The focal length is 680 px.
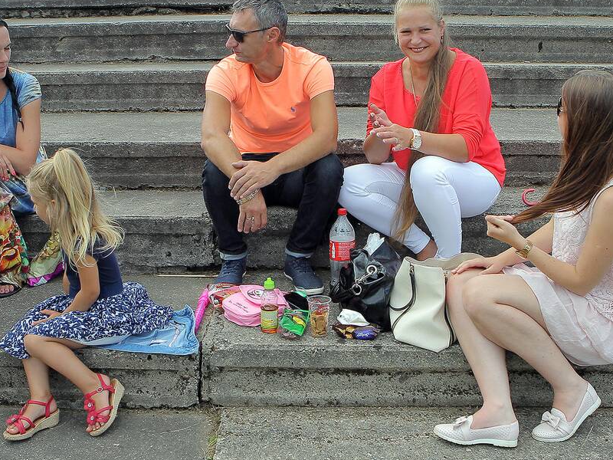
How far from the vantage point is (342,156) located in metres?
3.94

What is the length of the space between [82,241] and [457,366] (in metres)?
1.61

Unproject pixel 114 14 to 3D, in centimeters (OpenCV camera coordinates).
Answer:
(-172, -193, 605)

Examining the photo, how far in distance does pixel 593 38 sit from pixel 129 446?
4.55 meters

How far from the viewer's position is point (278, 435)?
2.67 m

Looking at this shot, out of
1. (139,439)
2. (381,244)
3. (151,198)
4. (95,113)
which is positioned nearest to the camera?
(139,439)

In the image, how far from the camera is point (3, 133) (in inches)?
139

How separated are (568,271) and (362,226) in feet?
4.02

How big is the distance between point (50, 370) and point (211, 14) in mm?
4052

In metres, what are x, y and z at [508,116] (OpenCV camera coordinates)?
(1.36, -0.77, 4.73)

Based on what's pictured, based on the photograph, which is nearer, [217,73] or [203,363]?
[203,363]

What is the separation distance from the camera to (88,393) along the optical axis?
107 inches

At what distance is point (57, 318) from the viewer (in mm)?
2717

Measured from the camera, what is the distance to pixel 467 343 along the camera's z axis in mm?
2777

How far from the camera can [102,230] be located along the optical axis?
108 inches

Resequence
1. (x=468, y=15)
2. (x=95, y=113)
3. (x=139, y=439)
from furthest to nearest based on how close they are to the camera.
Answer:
(x=468, y=15)
(x=95, y=113)
(x=139, y=439)

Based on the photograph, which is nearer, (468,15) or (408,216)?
(408,216)

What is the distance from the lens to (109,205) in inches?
146

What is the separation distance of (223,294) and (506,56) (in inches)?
130

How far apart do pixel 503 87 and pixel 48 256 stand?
3336 millimetres

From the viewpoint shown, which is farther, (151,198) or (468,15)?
(468,15)

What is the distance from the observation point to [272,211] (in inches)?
141

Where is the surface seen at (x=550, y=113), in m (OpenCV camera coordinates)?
(1.69, -0.81, 4.87)
